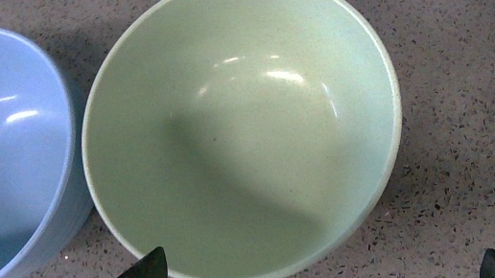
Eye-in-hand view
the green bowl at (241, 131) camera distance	208mm
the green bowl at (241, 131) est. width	130mm
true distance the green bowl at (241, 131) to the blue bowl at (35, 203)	132mm
